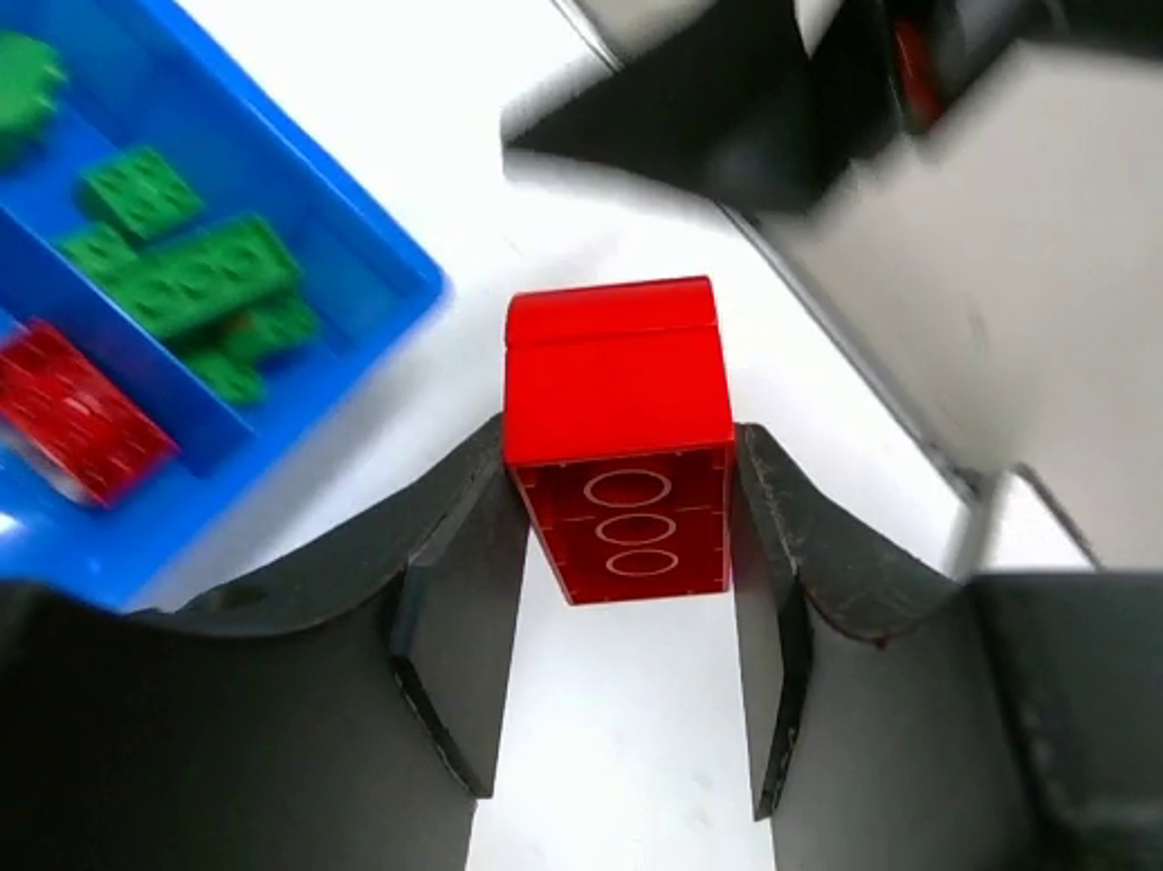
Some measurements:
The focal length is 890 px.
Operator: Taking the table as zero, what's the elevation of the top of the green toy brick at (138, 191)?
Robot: It reaches 2.8 centimeters.
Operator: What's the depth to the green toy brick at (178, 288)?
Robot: Roughly 32.3 centimeters.
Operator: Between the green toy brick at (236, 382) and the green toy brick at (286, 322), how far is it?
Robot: Around 3.0 centimeters.
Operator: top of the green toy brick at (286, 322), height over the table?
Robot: It reaches 3.5 centimeters.
